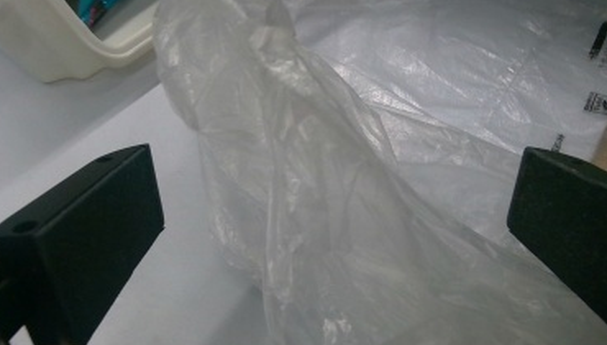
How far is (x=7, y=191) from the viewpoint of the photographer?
169mm

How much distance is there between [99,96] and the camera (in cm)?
20.0

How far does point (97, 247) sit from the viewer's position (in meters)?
0.068

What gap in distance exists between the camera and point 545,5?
0.758 ft

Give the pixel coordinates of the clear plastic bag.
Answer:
(332,183)

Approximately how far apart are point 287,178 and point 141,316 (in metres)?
0.077

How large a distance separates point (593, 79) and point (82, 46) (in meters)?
0.277

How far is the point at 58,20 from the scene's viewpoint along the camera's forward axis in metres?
0.165

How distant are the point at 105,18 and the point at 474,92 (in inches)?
9.31

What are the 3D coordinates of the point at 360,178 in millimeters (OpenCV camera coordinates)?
(25, 2, 154)

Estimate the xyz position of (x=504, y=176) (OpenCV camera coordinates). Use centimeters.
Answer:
(9.2, 0.2, 16.1)

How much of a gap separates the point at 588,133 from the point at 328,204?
14.2cm

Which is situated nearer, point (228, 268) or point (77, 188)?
point (77, 188)

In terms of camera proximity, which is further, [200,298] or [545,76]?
[545,76]

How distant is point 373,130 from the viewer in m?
0.175

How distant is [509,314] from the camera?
11.5 centimetres

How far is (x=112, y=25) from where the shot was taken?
232mm

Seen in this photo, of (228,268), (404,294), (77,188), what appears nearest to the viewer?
(77,188)
